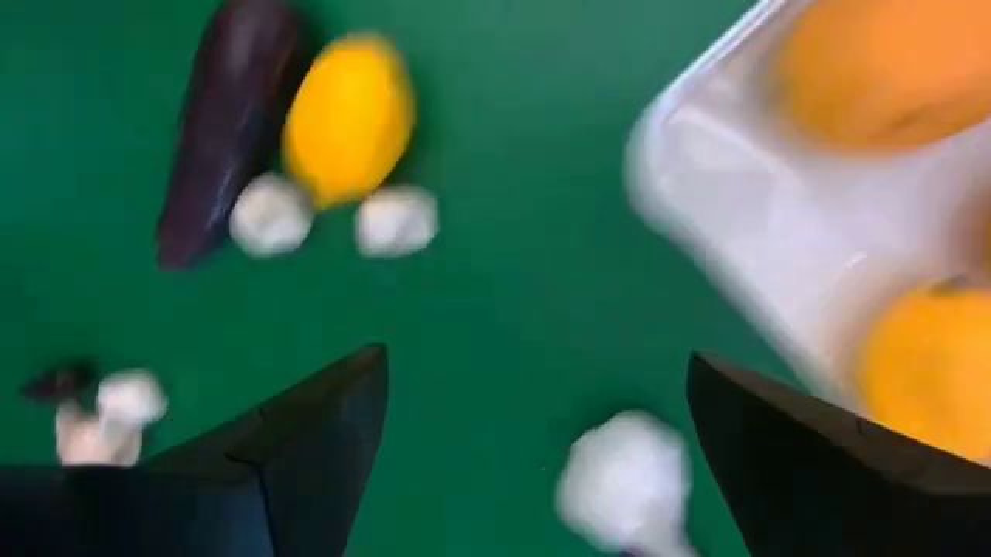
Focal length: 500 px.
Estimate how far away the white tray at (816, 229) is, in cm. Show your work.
Actual size ≈ 12.5 cm
Edge pixels: (694, 64), (924, 279)
Size in the image = √((924 - 694)² + (279 - 64)²) = 315 px
Depth = focal length · actual size / size in the image = 500 · 12.5 / 315 = 19.8 cm
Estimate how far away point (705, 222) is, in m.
0.213
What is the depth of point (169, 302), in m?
0.298
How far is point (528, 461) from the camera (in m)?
0.268
